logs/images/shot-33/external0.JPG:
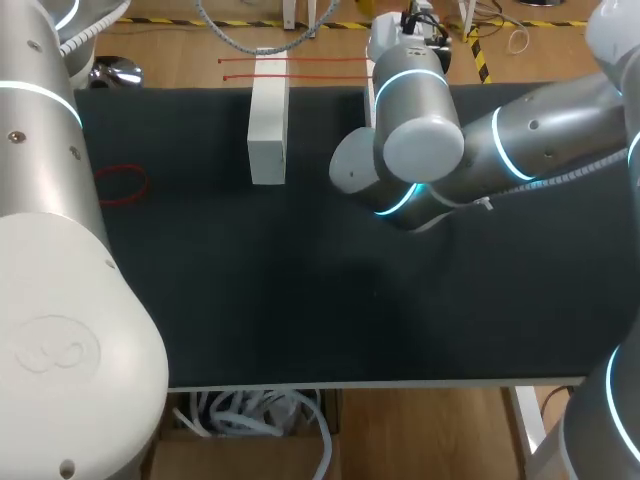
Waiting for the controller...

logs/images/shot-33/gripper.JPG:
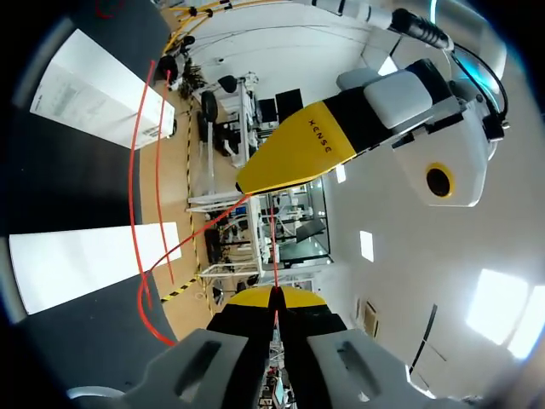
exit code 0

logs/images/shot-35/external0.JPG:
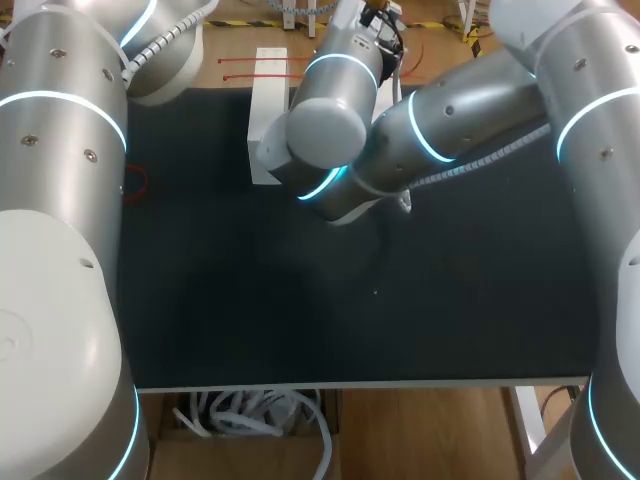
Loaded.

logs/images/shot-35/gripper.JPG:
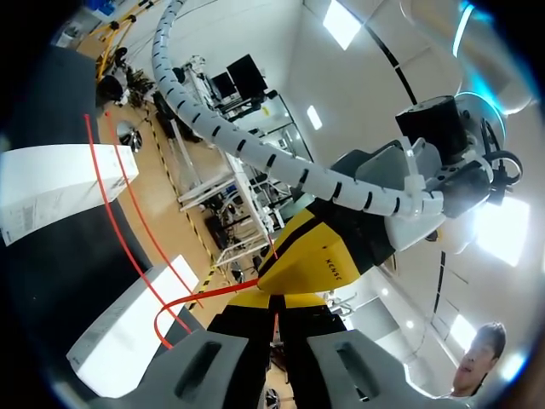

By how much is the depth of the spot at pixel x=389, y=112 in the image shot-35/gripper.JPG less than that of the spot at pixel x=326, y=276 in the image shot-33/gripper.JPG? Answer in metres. 2.71 meters
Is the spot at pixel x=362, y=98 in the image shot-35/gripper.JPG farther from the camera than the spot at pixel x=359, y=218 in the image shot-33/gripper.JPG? No
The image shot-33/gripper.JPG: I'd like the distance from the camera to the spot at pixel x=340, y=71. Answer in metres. 2.39 meters
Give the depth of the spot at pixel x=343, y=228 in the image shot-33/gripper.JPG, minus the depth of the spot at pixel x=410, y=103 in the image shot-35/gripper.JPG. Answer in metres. 3.43 meters
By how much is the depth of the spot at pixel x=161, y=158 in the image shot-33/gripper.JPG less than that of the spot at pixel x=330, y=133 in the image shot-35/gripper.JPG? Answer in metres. 2.40 meters
